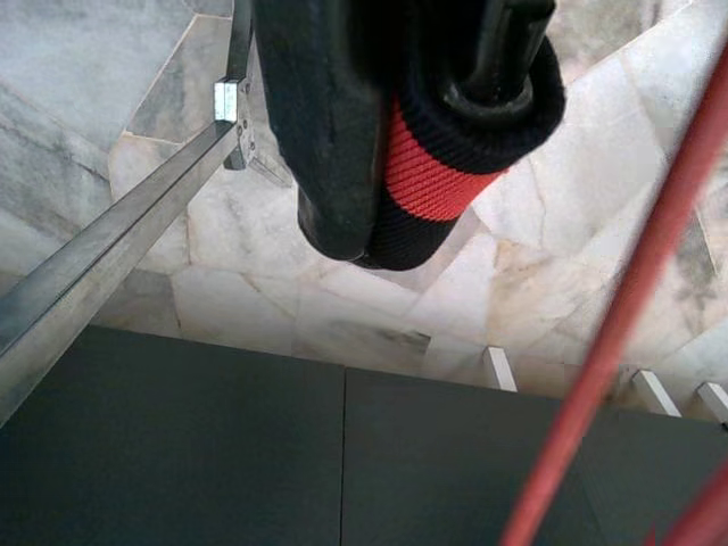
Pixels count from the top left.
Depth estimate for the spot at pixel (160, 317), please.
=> 87.9cm
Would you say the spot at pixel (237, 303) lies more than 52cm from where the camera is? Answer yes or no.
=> yes
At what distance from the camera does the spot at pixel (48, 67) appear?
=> 71.3cm
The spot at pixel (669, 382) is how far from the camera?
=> 104.4cm
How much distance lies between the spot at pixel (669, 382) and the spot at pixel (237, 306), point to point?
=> 96.9cm
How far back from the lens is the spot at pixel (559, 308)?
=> 92.1cm
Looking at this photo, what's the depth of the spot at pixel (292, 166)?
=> 6.8cm
